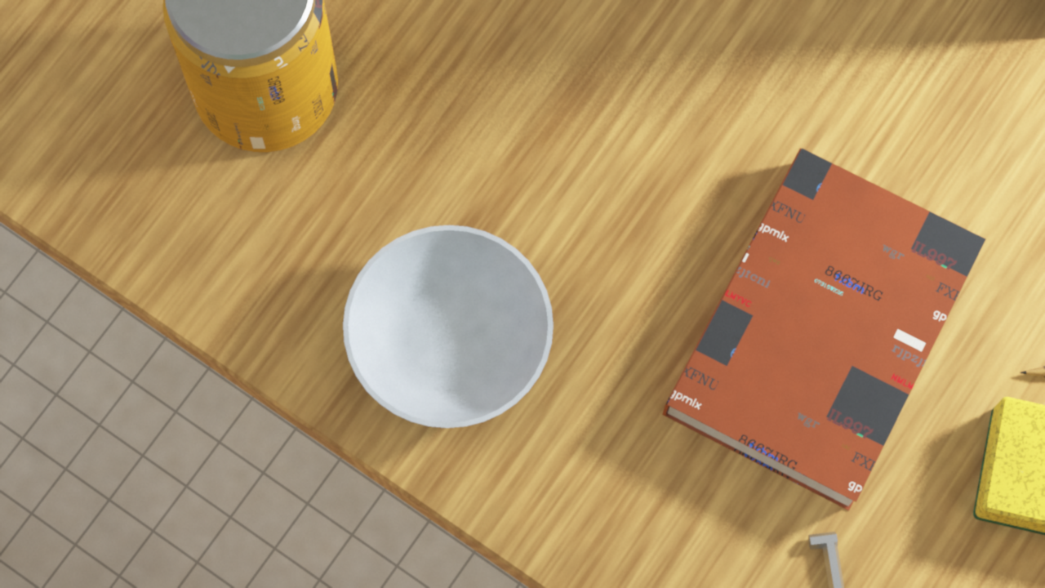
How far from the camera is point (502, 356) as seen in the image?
130.4cm

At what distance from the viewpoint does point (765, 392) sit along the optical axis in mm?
1275

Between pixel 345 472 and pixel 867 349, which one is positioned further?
pixel 345 472

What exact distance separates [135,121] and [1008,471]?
560 mm

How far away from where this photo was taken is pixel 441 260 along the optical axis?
131.1cm

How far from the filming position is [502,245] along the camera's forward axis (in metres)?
1.294

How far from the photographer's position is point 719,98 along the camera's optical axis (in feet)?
4.447

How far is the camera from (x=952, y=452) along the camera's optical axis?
129.5 centimetres

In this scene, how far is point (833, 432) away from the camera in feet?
4.164

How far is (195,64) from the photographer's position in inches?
48.09

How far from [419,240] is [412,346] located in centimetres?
6.3

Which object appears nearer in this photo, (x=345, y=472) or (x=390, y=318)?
(x=390, y=318)

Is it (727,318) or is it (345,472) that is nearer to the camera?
(727,318)

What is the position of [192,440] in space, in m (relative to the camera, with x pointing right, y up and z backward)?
(-0.289, -0.128, -1.936)

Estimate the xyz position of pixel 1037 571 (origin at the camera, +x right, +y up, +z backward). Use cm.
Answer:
(29.7, -16.0, -127.7)

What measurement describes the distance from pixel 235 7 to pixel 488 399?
0.883 ft

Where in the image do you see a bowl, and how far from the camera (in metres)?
[447,326], 1.309 metres

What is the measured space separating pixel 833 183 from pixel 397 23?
28.7 cm
